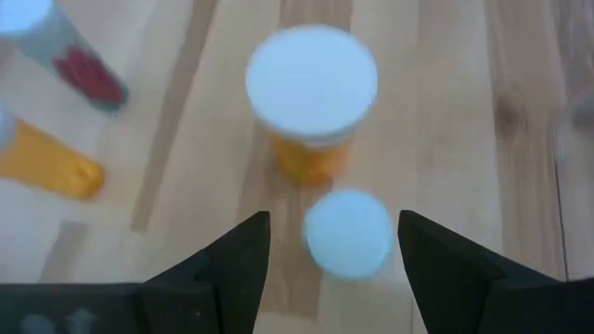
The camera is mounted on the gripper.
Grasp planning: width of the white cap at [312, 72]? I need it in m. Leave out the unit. 0.044
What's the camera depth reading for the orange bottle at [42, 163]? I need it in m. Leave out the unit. 0.123
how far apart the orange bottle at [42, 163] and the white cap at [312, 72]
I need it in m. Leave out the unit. 0.117
